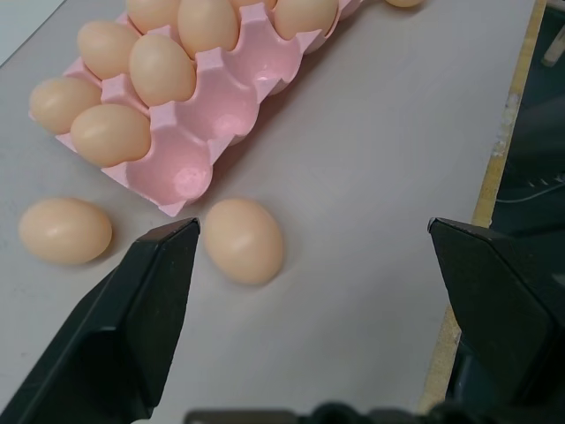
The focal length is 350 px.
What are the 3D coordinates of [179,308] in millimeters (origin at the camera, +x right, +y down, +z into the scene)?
(-25, 23, 84)

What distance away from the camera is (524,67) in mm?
232

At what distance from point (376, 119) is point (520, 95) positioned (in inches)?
3.75

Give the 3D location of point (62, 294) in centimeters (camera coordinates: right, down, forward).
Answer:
(-12.8, 4.7, 20.1)

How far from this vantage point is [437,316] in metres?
0.178

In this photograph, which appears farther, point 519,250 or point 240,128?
point 240,128

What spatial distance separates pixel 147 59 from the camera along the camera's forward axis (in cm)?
20.5

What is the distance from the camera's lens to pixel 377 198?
206mm

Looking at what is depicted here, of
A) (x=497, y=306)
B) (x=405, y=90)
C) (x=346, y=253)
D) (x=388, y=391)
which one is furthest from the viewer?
(x=405, y=90)

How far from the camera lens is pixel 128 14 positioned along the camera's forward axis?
0.237 meters

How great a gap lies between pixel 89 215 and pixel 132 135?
0.051m

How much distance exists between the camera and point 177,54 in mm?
210

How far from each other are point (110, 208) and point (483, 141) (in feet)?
0.777

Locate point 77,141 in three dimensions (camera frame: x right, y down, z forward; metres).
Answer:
(-0.115, -0.040, 0.193)

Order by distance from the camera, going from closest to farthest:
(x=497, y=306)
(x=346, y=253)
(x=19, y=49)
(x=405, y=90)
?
(x=497, y=306) → (x=346, y=253) → (x=405, y=90) → (x=19, y=49)

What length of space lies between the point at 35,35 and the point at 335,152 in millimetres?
281

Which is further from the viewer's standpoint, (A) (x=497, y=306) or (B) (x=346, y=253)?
(B) (x=346, y=253)

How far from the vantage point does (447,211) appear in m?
0.199

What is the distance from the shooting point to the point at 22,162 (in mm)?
242

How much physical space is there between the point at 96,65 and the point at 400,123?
20.0 cm

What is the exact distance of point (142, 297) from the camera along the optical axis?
0.210ft

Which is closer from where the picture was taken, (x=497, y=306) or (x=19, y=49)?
(x=497, y=306)

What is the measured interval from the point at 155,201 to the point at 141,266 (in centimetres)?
13.8
